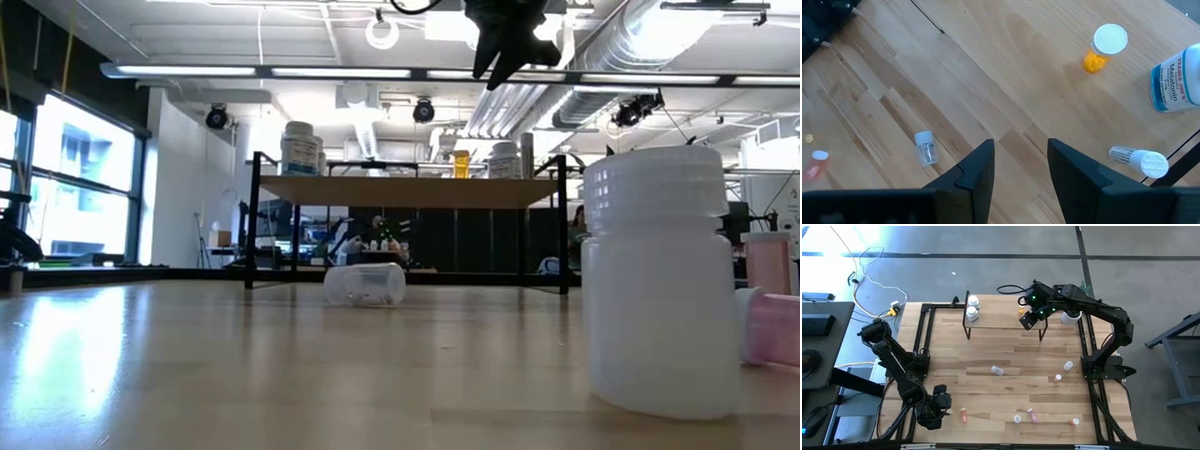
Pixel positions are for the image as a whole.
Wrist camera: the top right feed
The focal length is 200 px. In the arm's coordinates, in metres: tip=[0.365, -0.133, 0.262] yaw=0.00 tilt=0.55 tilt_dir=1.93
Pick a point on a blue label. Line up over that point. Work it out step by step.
Blue label: pixel (1178, 81)
Going straight down, the gripper lands at: (1041, 143)
Gap right in the image ≈ 0.120 m
Gap up in the image ≈ 0.052 m
Image right, in the arm's axes = (cos(yaw), sin(yaw)) = (cos(0.00), sin(0.00)) = (1.000, 0.000)
Image up, in the arm's axes = (-sin(yaw), cos(yaw)) = (0.000, 1.000)
Move = gap right * image right + gap up * image up = 0.120 * (1.000, 0.000) + 0.052 * (0.000, 1.000) = (0.120, 0.052) m
New position = tip + move = (0.365, -0.133) + (0.120, 0.052) = (0.485, -0.081) m
Distance to move = sqrt(0.120^2 + 0.052^2) = 0.131 m
Lined up before the move (within 0.02 m)? 0.131 >= 0.02, so no
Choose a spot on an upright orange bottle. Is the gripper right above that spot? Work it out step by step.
Upright orange bottle: pixel (1100, 50)
Going straight down, the gripper lands at: (1041, 143)
Gap right in the image ≈ 0.058 m
Gap up in the image ≈ 0.077 m
Image right, in the arm's axes = (cos(yaw), sin(yaw)) = (cos(0.00), sin(0.00)) = (1.000, 0.000)
Image up, in the arm's axes = (-sin(yaw), cos(yaw)) = (0.000, 1.000)
Move = gap right * image right + gap up * image up = 0.058 * (1.000, 0.000) + 0.077 * (0.000, 1.000) = (0.058, 0.077) m
New position = tip + move = (0.365, -0.133) + (0.058, 0.077) = (0.423, -0.056) m
Distance to move = sqrt(0.058^2 + 0.077^2) = 0.096 m
Lined up (within 0.02 m)? 0.096 >= 0.02, so no
